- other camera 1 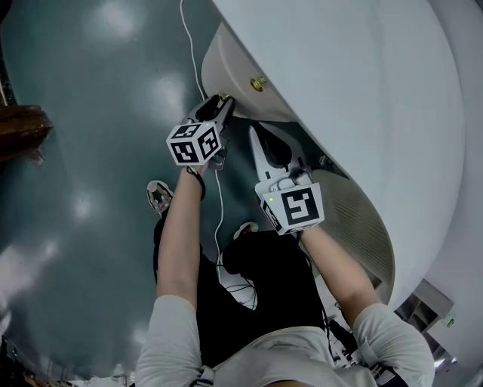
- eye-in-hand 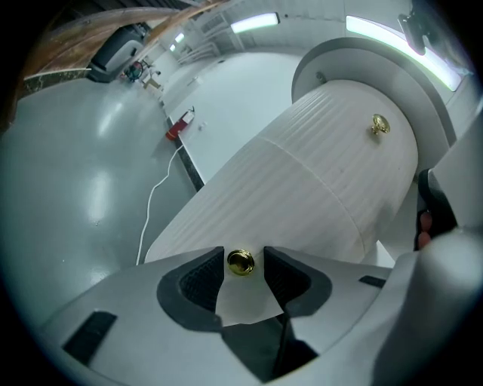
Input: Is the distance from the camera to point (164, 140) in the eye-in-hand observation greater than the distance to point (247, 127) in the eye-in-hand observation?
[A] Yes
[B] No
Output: [A]
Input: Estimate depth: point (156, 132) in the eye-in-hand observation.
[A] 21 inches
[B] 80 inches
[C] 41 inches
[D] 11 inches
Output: [C]
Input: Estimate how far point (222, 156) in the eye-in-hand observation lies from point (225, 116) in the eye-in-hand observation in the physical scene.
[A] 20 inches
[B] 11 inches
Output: [A]
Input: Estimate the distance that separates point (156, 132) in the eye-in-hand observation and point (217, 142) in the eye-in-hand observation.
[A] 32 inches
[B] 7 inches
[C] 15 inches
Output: [A]
